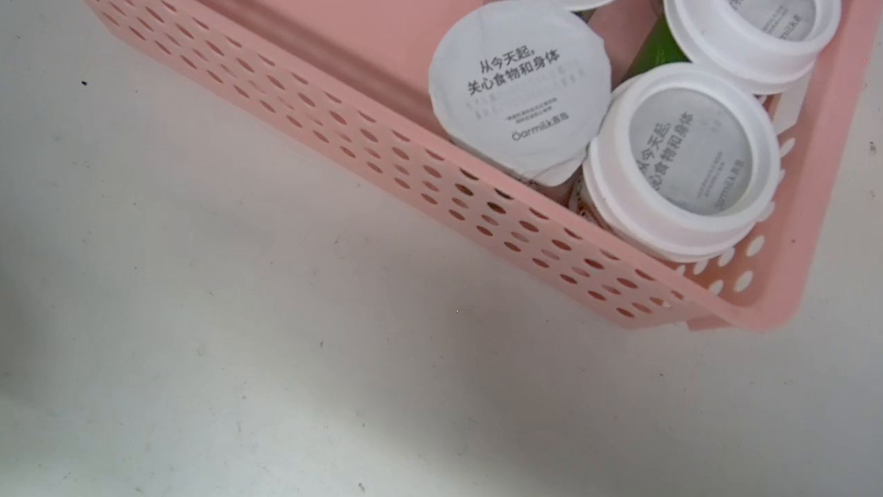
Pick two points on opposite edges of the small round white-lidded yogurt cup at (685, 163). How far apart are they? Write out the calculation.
Actual size ≈ 6.3 cm
Opposite edges: (602, 124), (767, 203)
Size in pixels = √((767 − 602)² + (203 − 124)²) = 183 px
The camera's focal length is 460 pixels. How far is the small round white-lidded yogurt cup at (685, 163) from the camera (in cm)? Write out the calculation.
Distance from the camera = focal length × actual size ÷ size in pixels = 460 × 6.3 ÷ 183 = 15.8 cm
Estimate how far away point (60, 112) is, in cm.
23.7
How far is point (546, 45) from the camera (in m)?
0.188
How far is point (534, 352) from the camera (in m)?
0.228
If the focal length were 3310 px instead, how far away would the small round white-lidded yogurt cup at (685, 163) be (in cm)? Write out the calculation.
Distance from the camera = focal length × actual size ÷ size in pixels = 3310 × 6.3 ÷ 183 = 114.0 cm
